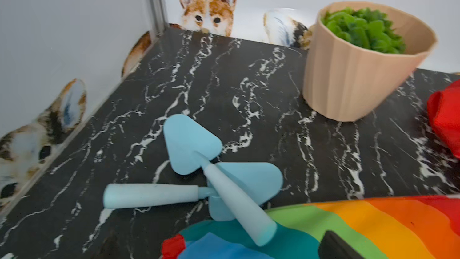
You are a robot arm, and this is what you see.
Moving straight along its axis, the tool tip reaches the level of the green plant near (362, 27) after 21 cm.
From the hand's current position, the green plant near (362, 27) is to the right.
